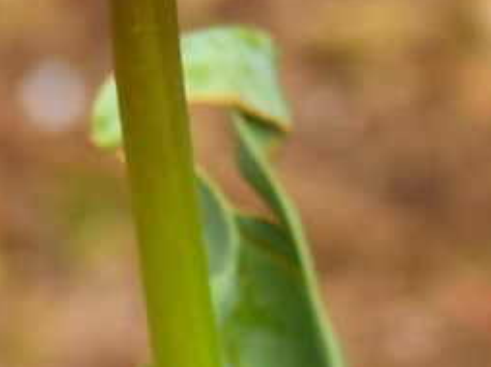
<question>I want to know how far the broad green leaf at (211, 82) is from the camera.</question>
<answer>37.1 cm</answer>
